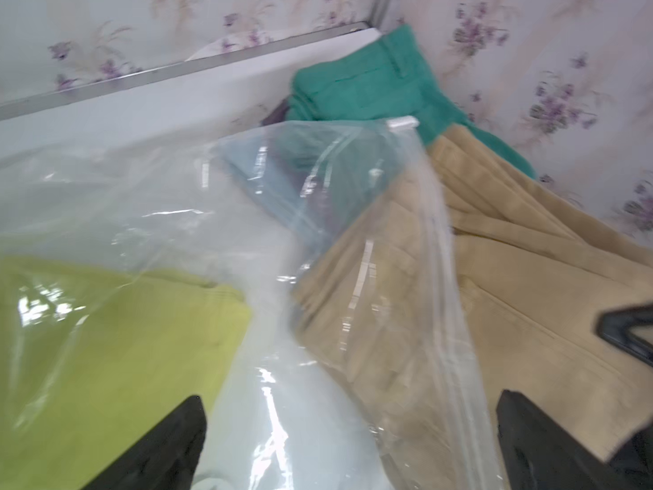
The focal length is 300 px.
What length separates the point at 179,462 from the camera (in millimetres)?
87

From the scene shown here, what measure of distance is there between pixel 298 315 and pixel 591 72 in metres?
0.593

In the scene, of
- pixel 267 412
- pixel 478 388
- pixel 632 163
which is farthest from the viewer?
pixel 632 163

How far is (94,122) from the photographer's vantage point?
395 mm

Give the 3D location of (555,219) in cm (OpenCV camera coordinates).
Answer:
(16.6, -1.8, 20.2)

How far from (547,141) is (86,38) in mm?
746

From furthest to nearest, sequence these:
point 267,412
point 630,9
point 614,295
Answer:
point 630,9 → point 267,412 → point 614,295

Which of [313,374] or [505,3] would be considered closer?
[313,374]

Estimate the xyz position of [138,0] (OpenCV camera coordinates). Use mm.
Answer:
(-238, -294, 403)

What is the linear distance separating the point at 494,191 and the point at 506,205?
0.014 m

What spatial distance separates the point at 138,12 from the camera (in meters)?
0.413

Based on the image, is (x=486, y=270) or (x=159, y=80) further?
(x=159, y=80)

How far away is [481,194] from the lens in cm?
23.4

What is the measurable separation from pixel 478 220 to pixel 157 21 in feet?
1.609

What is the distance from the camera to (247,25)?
52.4cm

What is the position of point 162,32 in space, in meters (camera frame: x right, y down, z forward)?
(-0.232, -0.285, 0.449)

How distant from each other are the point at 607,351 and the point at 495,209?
0.111 metres

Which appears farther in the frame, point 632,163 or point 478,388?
point 632,163

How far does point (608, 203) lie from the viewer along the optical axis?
1.682ft

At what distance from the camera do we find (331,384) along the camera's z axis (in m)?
0.340

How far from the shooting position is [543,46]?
1.584ft

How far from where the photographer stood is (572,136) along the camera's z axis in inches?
20.09

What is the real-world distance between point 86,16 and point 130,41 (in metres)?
0.053
